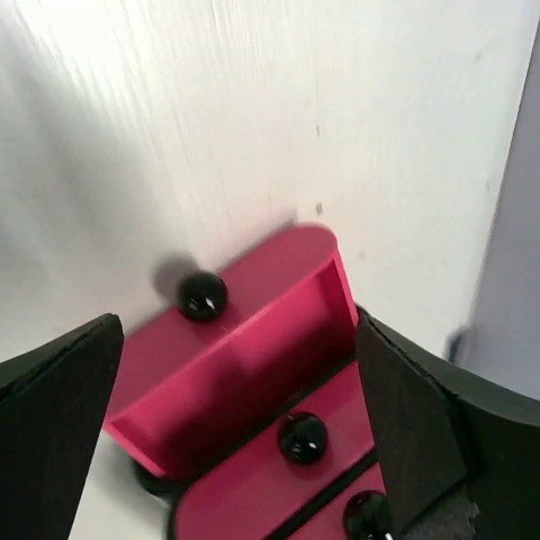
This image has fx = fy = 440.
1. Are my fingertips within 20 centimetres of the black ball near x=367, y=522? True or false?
true
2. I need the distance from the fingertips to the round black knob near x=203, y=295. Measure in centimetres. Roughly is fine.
9 centimetres
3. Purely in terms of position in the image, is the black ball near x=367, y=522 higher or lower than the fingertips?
lower
